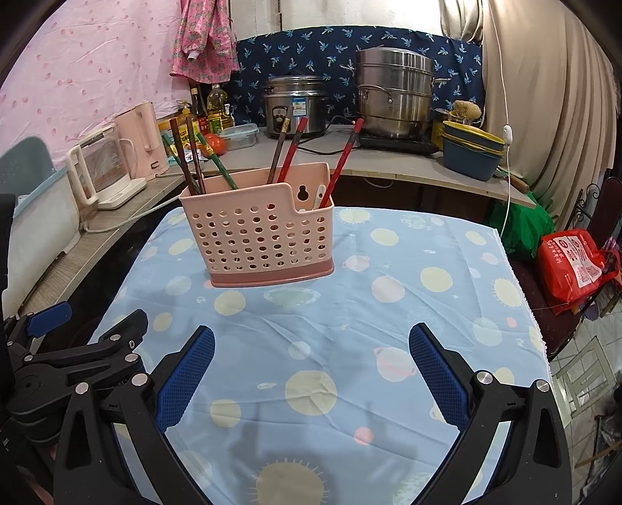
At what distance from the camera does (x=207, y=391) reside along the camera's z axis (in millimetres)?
217

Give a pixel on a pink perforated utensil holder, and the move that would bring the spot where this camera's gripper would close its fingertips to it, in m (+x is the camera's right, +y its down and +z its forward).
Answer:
(259, 229), offset (-0.066, -0.074, 0.155)

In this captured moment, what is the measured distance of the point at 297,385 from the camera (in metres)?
0.224

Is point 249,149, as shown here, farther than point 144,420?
Yes

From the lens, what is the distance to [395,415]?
191 millimetres

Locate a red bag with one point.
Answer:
(572, 268)

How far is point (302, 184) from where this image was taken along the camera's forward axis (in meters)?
0.313

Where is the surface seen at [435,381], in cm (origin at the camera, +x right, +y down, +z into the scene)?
(4.6, 4.6, 7.5)

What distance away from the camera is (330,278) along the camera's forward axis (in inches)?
13.22

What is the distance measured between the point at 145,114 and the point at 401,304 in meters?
0.733

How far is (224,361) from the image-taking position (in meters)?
0.246

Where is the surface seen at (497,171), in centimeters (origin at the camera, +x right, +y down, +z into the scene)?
(65.4, -31.7, 62.5)

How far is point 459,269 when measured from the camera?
1.096 ft

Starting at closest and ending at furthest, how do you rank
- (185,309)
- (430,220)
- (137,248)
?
(185,309), (430,220), (137,248)

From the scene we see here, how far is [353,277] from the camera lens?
0.335 m

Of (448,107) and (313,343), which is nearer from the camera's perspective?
(313,343)

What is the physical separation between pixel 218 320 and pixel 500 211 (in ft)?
2.924

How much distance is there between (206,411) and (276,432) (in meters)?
0.078

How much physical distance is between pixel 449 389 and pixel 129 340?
0.154 meters
